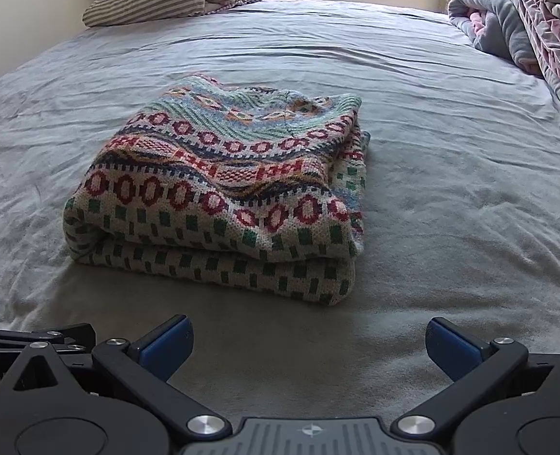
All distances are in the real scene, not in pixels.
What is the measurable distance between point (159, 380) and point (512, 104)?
64.4 cm

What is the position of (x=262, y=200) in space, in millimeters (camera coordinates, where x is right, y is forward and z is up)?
(-12, 239, 18)

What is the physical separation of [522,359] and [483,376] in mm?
15

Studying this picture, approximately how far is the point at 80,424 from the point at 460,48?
1023 mm

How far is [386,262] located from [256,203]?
101 mm

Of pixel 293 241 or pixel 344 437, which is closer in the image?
pixel 344 437

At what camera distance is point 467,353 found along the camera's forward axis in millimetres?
94

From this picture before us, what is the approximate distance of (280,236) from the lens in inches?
8.47

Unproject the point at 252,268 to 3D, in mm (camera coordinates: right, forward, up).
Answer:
(-18, 229, -26)

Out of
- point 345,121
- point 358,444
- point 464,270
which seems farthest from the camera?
point 345,121

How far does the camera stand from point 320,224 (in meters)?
0.210

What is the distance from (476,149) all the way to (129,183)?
0.374 metres

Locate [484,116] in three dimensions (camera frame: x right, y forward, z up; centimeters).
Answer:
(29.6, 44.9, 16.6)

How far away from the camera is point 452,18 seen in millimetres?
1083

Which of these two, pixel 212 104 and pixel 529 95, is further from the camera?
pixel 529 95

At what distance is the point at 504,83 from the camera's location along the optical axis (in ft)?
1.907

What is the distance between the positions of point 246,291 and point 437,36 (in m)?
1.003

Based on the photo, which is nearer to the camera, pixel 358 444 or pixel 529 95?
pixel 358 444

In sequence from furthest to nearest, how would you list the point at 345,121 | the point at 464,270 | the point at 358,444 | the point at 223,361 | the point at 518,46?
the point at 518,46, the point at 345,121, the point at 464,270, the point at 223,361, the point at 358,444

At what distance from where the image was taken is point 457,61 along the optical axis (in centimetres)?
67.7

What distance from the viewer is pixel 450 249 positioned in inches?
9.92

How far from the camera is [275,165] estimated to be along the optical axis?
0.845ft

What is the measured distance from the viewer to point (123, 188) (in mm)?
236
